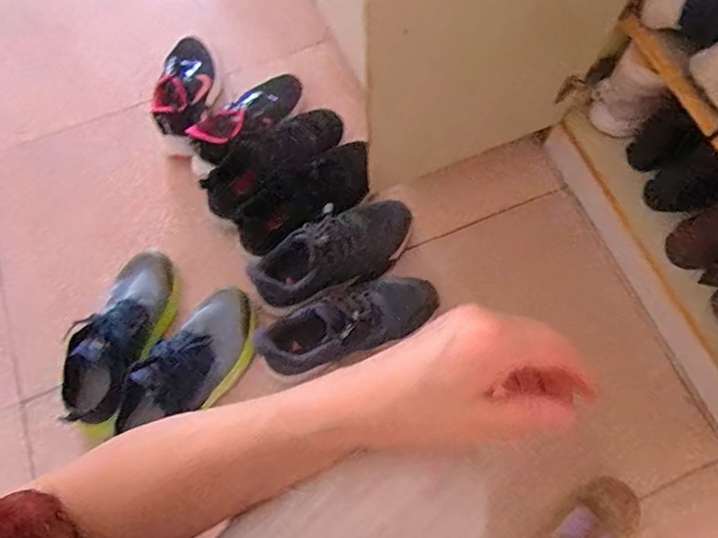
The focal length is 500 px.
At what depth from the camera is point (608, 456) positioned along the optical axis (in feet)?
2.53

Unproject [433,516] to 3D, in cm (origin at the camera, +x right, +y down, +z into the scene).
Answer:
(4.2, 13.8, 27.5)

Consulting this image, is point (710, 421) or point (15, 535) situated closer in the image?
point (15, 535)

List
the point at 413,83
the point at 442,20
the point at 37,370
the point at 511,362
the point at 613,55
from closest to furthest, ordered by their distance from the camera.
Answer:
the point at 511,362
the point at 442,20
the point at 413,83
the point at 613,55
the point at 37,370

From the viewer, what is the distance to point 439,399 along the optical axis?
25.7 cm

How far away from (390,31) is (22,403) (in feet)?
2.68

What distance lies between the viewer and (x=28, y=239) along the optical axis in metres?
0.91

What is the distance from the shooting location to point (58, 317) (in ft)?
2.87

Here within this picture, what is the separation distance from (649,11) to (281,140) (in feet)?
1.90

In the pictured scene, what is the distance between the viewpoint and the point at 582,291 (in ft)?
2.85

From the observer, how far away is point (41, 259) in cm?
90.3

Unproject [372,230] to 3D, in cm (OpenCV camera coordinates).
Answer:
(2.2, -6.3, 82.1)

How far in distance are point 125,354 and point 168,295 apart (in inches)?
4.34

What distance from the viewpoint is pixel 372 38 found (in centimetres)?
53.0

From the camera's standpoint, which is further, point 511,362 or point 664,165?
point 664,165

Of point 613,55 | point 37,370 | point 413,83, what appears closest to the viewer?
point 413,83

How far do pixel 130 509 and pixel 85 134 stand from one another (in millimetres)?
938

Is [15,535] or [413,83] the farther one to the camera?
[413,83]

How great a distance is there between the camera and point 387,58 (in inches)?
22.45

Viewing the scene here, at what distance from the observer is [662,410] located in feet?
2.58

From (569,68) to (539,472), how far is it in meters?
0.61

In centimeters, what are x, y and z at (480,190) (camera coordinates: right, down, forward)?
(22.6, -14.7, 91.8)

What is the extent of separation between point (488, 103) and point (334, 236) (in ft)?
1.02
